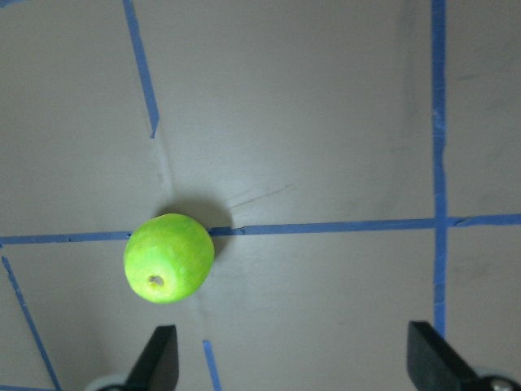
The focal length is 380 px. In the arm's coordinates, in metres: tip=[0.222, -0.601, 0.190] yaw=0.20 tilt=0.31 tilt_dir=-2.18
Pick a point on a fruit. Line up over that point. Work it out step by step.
Fruit: at (168, 252)
Spot straight below the gripper: (323, 198)
Gap right in the image ≈ -0.129 m
Gap up in the image ≈ -0.040 m
Image right, in the arm's axes = (cos(yaw), sin(yaw)) = (cos(0.20), sin(0.20)) = (0.980, 0.199)
Image up, in the arm's axes = (-sin(yaw), cos(yaw)) = (-0.199, 0.980)
Move = gap right × image right + gap up × image up = -0.129 × (0.980, 0.199) + (-0.040) × (-0.199, 0.980) = (-0.118, -0.065) m
Goal = tip + move = (0.222, -0.601) + (-0.118, -0.065) = (0.104, -0.666) m
Length of the move = √((-0.118)² + (-0.065)²) = 0.135 m
Lined up before moving (within 0.02 m)? 0.135 ≥ 0.02, so no
